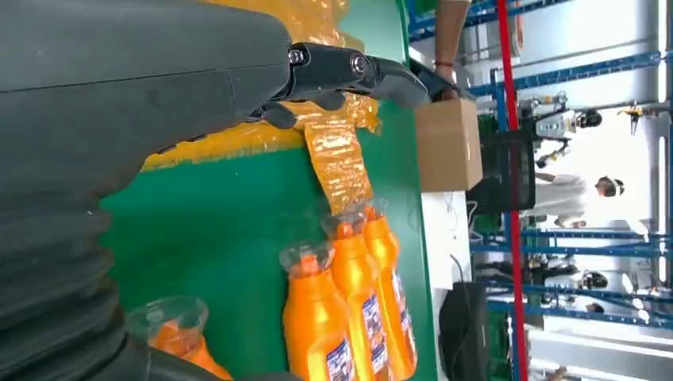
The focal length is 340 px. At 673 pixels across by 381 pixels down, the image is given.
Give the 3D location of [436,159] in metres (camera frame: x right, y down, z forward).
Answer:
(0.218, -0.077, 0.791)

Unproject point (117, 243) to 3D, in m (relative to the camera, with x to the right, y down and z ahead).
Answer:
(-0.162, 0.037, 0.243)

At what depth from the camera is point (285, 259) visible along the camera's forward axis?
0.363m

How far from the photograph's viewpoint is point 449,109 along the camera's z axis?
765mm

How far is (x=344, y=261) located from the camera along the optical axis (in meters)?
0.416

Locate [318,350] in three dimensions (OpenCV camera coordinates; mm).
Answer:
(-24, 161, 345)

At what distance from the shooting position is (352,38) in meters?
0.581

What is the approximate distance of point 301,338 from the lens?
34.6 centimetres

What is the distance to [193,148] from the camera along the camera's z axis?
303mm

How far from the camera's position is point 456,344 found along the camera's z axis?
887mm

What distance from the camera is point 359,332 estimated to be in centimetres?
40.8

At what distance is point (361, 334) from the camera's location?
1.342 feet
